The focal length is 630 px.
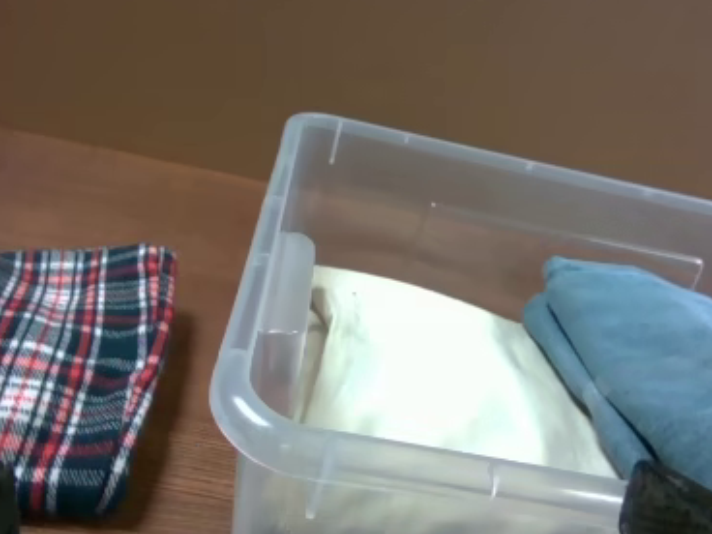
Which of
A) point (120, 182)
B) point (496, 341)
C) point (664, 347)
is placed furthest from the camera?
point (120, 182)

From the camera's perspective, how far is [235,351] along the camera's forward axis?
0.180m

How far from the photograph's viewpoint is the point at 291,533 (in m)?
0.184

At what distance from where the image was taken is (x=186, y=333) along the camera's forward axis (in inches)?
15.25

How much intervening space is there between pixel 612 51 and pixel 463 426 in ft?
1.344

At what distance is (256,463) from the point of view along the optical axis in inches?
6.22

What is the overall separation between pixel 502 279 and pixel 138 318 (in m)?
0.239

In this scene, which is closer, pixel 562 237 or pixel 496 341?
pixel 496 341

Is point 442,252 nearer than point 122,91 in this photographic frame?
Yes

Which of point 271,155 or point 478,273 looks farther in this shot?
point 271,155

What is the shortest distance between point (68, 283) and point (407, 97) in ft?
1.142

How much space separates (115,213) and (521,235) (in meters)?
0.312

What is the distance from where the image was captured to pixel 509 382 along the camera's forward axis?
0.333 metres

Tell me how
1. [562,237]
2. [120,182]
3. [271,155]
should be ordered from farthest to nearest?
[271,155] → [120,182] → [562,237]

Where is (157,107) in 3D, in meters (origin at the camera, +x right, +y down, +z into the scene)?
(-0.185, -0.149, 0.578)

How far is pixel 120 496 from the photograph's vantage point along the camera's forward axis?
26.2 centimetres

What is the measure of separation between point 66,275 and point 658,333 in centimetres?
32.5

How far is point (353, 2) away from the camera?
0.534m

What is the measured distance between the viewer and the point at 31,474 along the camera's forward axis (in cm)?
25.0

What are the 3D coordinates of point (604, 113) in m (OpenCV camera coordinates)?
(0.226, -0.140, 0.583)

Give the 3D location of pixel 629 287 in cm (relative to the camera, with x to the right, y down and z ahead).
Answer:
(15.6, 1.2, 36.6)

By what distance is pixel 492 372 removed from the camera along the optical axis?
1.097 feet

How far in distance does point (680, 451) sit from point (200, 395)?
23.6 centimetres
